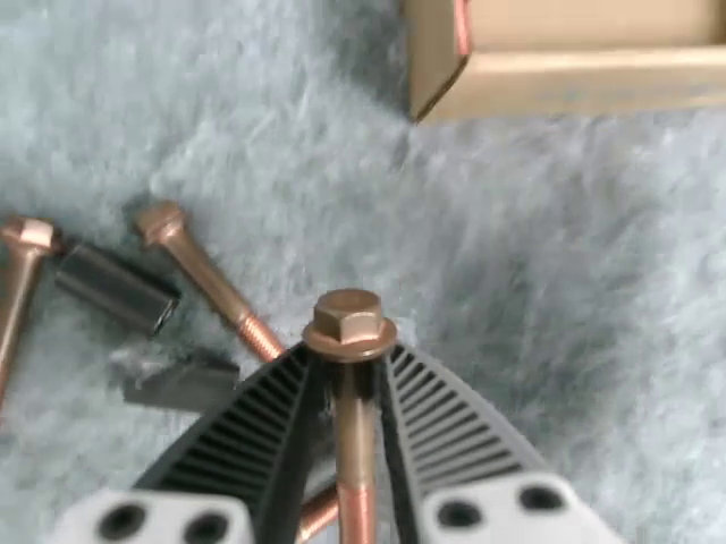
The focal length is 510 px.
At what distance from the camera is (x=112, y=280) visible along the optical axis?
0.162 meters

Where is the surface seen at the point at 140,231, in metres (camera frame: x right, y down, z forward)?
(-0.072, -0.014, 0.166)

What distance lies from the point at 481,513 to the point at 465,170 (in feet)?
0.455

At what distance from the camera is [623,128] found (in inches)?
7.75

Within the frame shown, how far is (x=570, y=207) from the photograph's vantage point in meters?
0.195

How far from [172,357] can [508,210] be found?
132 millimetres

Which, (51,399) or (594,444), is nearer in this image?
(51,399)

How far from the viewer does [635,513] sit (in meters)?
0.202

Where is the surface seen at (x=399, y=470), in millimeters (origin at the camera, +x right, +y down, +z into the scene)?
(6, 34, 88)

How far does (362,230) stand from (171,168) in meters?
0.069

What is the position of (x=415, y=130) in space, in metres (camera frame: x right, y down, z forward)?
(0.019, -0.052, 0.186)

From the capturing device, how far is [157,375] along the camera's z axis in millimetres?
164

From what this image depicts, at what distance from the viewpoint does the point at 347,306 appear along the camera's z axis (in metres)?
0.112

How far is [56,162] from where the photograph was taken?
17.1 cm

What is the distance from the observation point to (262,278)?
7.10 inches

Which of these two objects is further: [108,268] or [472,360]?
[472,360]

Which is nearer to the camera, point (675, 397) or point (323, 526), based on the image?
point (323, 526)

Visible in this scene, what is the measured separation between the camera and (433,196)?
0.188 metres

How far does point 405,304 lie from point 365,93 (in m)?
0.077

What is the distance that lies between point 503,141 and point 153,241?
12.8cm
